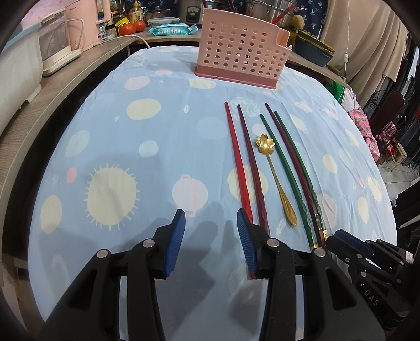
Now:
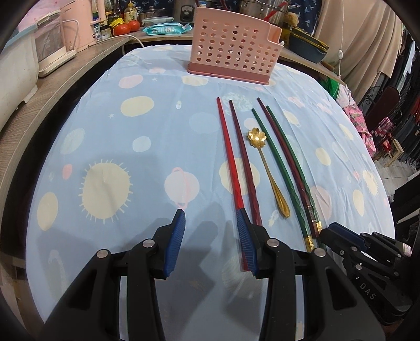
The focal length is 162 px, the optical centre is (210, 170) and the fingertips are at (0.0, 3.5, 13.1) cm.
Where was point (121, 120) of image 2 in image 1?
[127, 123]
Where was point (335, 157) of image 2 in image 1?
[341, 164]
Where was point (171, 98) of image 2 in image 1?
[178, 101]
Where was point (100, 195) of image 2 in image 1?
[106, 200]
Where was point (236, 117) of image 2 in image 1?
[244, 122]
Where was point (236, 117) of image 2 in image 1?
[245, 122]
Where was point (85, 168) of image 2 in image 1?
[90, 172]
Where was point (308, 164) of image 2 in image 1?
[315, 171]
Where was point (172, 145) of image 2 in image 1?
[180, 151]
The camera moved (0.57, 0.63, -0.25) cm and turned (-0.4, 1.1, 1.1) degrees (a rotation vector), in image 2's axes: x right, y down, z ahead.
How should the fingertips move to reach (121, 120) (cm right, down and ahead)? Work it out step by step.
In image 1: (127, 123)
Lens distortion: too large to triangulate
Estimated depth ≈ 19.1 cm
Right of the camera ≈ -12.3 cm
Down from the camera ≈ -6.9 cm
From the fingertips = (right, down, depth) - fingertips = (-12.3, -6.9, 19.1) - (0.0, 3.5, 13.1) = (-12.3, -10.4, 6.0) cm
Between the fingers? no
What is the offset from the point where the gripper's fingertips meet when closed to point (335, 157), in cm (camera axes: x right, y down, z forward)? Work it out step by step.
In image 1: (341, 164)
Lens distortion: too large to triangulate
Estimated depth ≈ 22.0 cm
Right of the camera ≈ 22.0 cm
Down from the camera ≈ -2.2 cm
From the fingertips = (right, down, depth) - fingertips = (22.0, -2.2, 22.0) - (0.0, 3.5, 13.1) = (22.0, -5.7, 8.9) cm
Between the fingers? no
